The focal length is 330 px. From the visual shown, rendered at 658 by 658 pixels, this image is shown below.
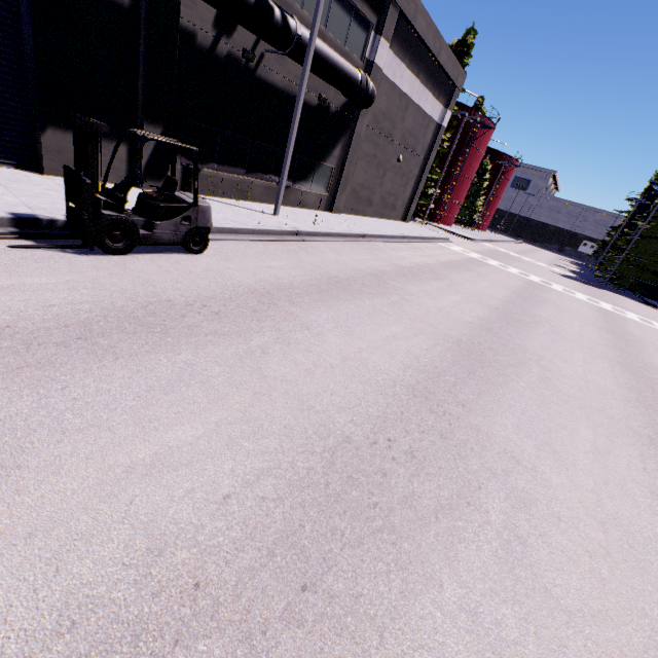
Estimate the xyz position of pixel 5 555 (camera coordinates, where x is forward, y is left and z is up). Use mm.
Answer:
(2070, 2035, -1427)

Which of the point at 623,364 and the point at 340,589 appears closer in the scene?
the point at 340,589

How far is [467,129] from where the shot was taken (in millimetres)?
36719

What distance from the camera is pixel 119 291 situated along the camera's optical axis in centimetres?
529

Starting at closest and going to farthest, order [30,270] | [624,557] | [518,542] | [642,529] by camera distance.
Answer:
[518,542], [624,557], [642,529], [30,270]

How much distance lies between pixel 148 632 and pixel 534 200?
9714 cm

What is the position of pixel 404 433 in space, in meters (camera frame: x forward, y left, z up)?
(4.21, -0.97, -1.34)

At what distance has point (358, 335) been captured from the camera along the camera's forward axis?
6379mm

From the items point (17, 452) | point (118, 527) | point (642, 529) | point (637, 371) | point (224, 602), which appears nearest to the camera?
point (224, 602)

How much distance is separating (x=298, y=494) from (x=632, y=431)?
22.0 feet

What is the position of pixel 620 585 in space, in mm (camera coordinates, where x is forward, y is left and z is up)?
(3154, -2795, -2459)

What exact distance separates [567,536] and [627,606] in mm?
626

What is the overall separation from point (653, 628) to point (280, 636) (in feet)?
10.8

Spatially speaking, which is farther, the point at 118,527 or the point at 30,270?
the point at 30,270

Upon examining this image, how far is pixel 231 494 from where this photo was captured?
2850 mm

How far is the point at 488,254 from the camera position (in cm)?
2756

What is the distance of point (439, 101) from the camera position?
77.3ft

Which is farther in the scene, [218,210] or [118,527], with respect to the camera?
[218,210]

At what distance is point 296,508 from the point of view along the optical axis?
114 inches

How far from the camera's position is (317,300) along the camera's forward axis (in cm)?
737

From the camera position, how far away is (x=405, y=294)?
387 inches

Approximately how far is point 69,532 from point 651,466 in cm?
757

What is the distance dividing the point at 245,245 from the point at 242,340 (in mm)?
5353
